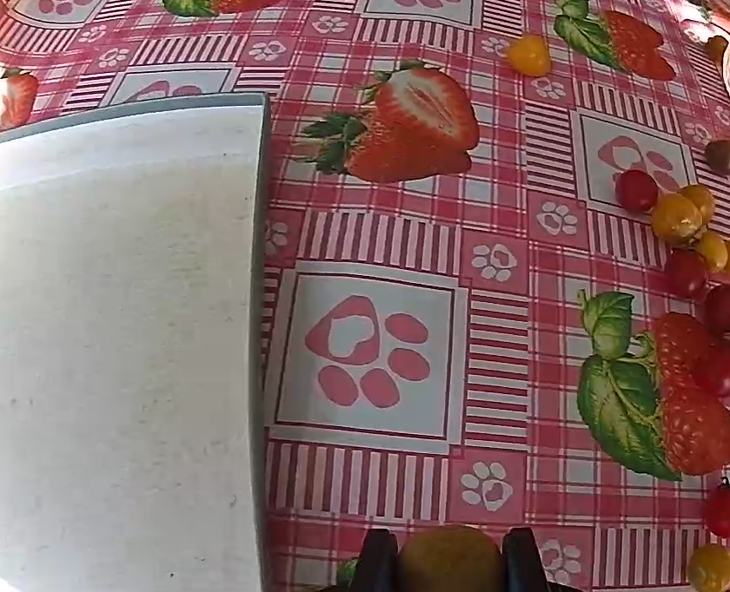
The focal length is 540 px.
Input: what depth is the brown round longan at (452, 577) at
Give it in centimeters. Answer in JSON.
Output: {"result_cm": 9.5}
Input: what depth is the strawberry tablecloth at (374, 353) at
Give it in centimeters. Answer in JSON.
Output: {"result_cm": 20.4}
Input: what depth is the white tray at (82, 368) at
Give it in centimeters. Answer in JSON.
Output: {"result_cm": 19.4}
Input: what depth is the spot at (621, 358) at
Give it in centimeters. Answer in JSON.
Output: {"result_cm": 20.7}
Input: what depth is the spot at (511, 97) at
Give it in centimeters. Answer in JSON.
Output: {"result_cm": 26.9}
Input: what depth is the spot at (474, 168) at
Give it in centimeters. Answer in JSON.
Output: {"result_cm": 24.5}
